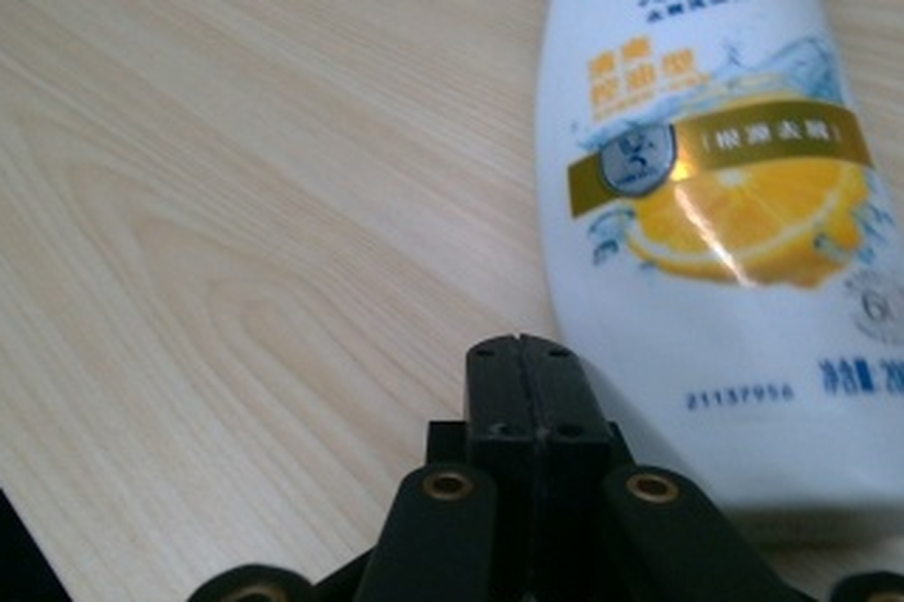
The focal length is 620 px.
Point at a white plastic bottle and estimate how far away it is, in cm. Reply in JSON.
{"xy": [764, 284], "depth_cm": 9.6}
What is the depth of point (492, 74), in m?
0.175
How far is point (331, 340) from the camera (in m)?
0.148
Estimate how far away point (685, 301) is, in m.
0.102
